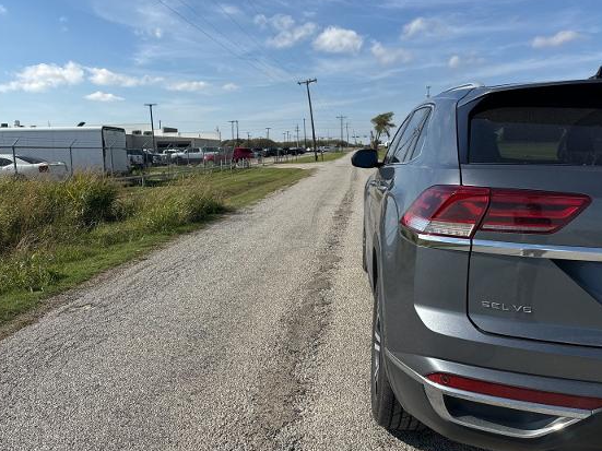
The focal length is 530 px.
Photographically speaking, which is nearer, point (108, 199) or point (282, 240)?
point (282, 240)

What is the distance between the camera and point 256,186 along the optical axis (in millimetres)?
22186

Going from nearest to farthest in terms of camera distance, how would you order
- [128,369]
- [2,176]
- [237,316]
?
[128,369], [237,316], [2,176]

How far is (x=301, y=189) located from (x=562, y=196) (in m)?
18.0

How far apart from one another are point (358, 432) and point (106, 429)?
149cm

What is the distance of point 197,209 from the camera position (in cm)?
1219

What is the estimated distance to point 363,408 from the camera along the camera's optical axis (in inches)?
132

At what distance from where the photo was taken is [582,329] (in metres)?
1.99

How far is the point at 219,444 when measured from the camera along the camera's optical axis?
302cm

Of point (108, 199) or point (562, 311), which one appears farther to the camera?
point (108, 199)

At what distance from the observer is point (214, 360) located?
13.7 ft

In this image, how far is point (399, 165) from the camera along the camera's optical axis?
11.3 ft

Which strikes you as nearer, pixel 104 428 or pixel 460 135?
pixel 460 135

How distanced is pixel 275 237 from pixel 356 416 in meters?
6.31

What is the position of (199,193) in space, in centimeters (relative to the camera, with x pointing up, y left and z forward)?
(76, 243, 1285)

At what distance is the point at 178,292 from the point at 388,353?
4.04 meters

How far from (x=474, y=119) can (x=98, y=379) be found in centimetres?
313

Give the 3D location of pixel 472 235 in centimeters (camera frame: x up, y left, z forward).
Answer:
(-4, -69, 213)

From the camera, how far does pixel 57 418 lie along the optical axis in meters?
3.37

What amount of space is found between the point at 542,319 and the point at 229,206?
1272 centimetres

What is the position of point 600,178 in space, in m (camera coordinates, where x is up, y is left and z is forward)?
(0.18, -1.15, 2.02)

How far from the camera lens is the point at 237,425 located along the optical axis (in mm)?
3225

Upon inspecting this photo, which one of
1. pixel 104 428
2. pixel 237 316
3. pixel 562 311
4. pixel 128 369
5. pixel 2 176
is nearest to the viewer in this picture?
pixel 562 311
